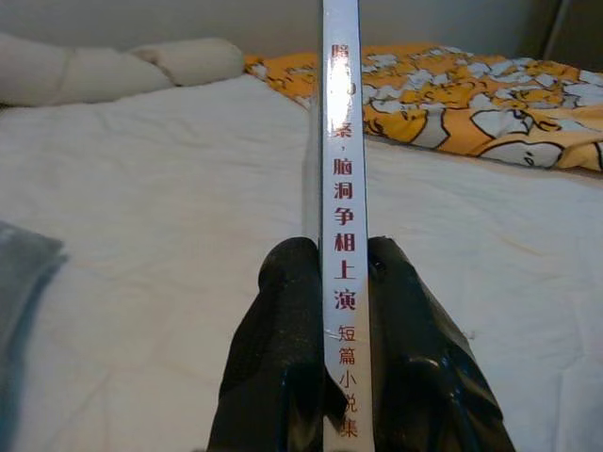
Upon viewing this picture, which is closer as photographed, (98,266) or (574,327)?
(574,327)

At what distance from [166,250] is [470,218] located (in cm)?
42.7

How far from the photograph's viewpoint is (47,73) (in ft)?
3.046

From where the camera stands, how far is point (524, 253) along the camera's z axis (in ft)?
1.625

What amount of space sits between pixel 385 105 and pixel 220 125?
1.298ft

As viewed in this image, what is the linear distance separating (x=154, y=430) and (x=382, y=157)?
57.7 centimetres

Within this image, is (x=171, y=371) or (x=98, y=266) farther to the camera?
(x=98, y=266)

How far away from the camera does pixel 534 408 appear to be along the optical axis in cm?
34.5

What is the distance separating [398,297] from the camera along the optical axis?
0.239ft

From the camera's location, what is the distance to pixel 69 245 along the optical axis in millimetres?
506

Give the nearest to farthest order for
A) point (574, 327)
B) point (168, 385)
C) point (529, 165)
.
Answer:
1. point (168, 385)
2. point (574, 327)
3. point (529, 165)

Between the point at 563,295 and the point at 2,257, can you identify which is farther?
the point at 563,295

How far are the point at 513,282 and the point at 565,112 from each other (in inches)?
22.60

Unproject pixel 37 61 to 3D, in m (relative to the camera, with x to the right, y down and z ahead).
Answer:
(-0.646, -0.401, 0.919)

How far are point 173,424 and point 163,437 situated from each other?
0.012 meters

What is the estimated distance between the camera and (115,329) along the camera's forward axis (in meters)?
0.386

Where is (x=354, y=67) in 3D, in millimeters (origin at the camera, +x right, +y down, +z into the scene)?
(13, -42, 101)

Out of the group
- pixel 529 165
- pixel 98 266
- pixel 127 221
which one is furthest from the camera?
pixel 529 165

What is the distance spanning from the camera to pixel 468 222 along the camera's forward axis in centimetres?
54.9

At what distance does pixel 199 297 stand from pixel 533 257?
415 mm

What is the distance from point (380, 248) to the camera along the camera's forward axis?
89 millimetres

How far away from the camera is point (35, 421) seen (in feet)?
1.014

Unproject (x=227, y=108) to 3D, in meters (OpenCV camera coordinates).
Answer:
(-0.192, -0.293, 0.942)
